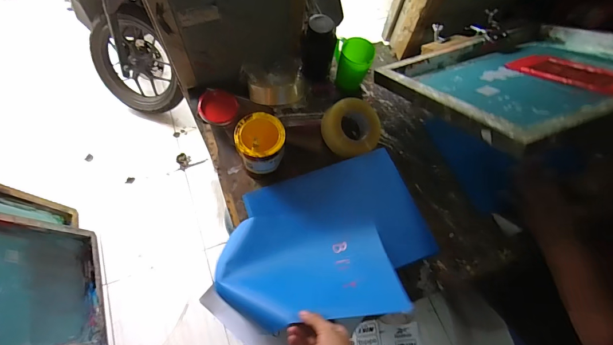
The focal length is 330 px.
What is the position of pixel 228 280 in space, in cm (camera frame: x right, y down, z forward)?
(-15.8, 21.6, 65.1)

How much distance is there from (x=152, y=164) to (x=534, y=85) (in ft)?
4.802

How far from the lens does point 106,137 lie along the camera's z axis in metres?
1.573

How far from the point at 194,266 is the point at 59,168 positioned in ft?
2.647

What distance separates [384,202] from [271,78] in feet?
1.334

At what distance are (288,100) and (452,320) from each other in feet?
3.591

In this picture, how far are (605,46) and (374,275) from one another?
0.813 m

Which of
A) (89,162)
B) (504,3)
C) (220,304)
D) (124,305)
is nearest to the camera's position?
(220,304)

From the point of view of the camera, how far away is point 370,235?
0.709 m

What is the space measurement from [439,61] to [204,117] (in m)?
0.655

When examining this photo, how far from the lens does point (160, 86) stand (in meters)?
1.627

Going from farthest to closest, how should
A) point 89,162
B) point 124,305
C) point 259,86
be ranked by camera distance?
point 89,162, point 124,305, point 259,86

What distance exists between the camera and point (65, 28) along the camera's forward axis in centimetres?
192.7

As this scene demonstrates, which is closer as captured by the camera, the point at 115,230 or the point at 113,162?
the point at 115,230

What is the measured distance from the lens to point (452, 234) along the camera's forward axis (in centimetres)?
80.5

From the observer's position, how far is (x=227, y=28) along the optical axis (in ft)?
2.538

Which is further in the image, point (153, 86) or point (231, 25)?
point (153, 86)

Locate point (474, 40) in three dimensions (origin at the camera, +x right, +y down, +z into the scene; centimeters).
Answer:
(46.9, -37.2, 93.5)

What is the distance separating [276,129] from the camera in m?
0.726

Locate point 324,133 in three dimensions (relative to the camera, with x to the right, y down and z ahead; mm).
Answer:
(44, -99, 827)

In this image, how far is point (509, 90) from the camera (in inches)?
29.68

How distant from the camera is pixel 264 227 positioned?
715 mm

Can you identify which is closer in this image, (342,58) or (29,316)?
(342,58)
